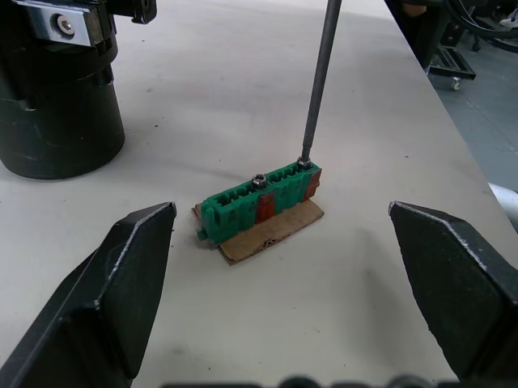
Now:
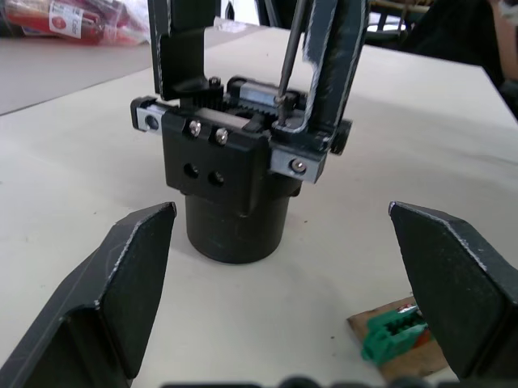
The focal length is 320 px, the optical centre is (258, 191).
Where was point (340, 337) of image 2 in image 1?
[182, 227]
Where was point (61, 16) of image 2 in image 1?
out of view
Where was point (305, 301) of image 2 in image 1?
[145, 201]
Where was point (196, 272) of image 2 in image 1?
[11, 195]
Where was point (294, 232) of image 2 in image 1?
[139, 137]
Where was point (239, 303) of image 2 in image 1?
[65, 216]
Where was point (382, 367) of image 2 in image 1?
[224, 244]
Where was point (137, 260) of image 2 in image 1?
on the gripper
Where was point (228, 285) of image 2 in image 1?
[52, 201]
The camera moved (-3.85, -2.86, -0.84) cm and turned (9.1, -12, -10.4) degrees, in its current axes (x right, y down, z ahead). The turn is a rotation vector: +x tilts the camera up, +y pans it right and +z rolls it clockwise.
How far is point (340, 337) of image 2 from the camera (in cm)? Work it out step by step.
In image 1: (182, 227)
Lens distortion: small
Corrected for the turn = (182, 227) rotated by (-9.1, 12, 10.4) degrees = (239, 269)
Disparity in x = 239 - 340 = -101 px
Pixels from centre = 239 - 258 = -19 px
Depth = (focal length * move right - pixels from centre * move ahead) / disparity = (320 * (-3.85) - (-19) * (-0.84)) / (-101) = (-1232 - 15.96) / (-101) = -1247.96 / (-101) = 12.4 cm
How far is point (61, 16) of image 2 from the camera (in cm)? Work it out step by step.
In image 1: out of view, so can't triangulate
Estimated depth ~ 37.6 cm
